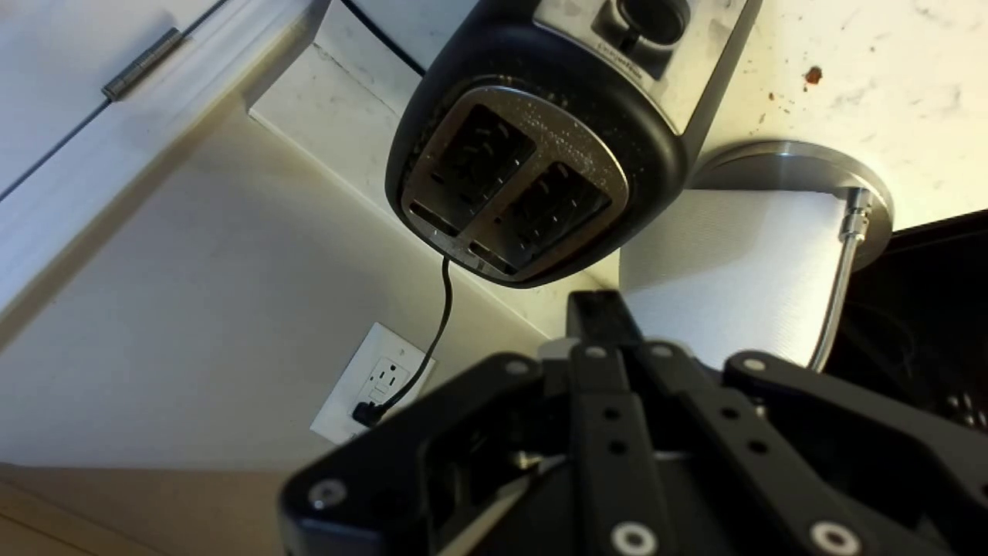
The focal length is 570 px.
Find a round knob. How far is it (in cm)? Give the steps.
Position in the image: (660, 28)
Opposite edges: (626, 22), (687, 22)
Size in pixels = 687 − 626 = 61 px
Physical size ≈ 3.1 cm
Depth = focal length × physical size / size in pixels = 570 × 3.1 / 61 = 29.0 cm
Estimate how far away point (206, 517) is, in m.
0.505
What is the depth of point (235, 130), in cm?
56.5
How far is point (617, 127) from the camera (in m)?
0.274
